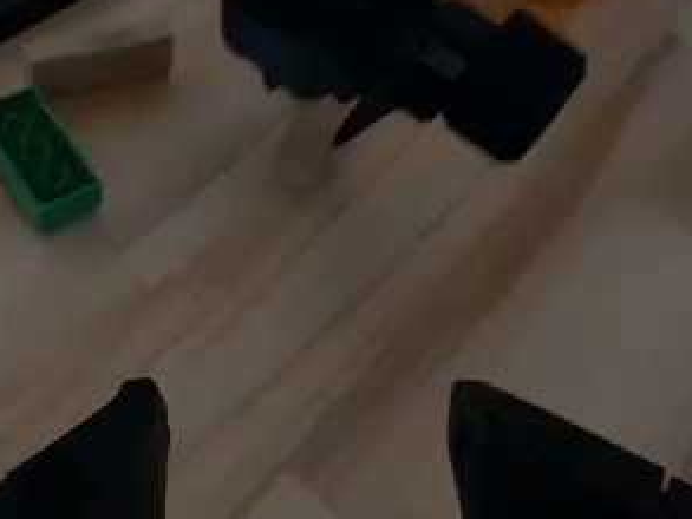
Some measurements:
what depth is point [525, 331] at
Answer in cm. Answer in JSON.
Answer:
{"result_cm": 38.2}
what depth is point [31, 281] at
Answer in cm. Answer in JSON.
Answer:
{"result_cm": 31.6}
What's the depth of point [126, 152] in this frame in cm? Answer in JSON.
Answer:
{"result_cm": 36.6}
